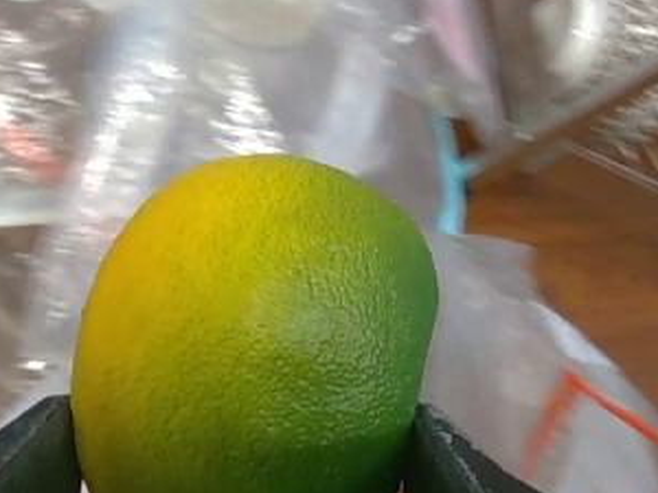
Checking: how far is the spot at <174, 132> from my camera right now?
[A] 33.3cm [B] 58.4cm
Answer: A
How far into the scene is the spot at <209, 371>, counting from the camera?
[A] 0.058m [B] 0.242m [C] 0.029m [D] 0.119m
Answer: D
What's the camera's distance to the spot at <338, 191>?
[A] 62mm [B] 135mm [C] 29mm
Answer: B
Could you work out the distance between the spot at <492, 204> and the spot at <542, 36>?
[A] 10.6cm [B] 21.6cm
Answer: A
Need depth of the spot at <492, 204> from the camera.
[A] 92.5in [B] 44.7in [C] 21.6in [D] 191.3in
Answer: C
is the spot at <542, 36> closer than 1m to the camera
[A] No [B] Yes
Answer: B
